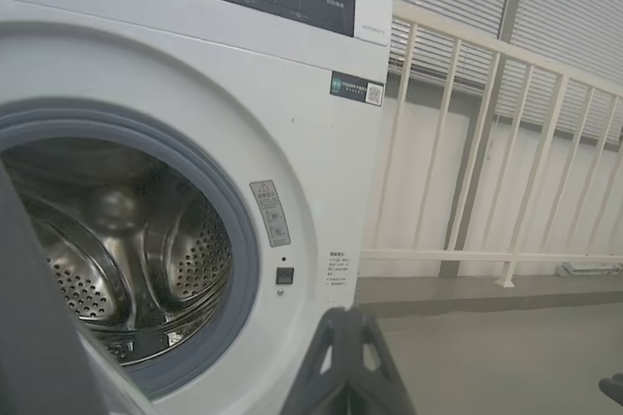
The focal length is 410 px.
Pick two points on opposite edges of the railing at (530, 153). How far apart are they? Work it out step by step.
Physical span ≈ 74.0 cm
Endpoints: (489, 261), (565, 64)
Span in the image = sqrt((565 - 489)^2 + (261 - 64)^2) = 211 px
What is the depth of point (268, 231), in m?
0.472
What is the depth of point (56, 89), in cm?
35.0
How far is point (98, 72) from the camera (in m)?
0.358
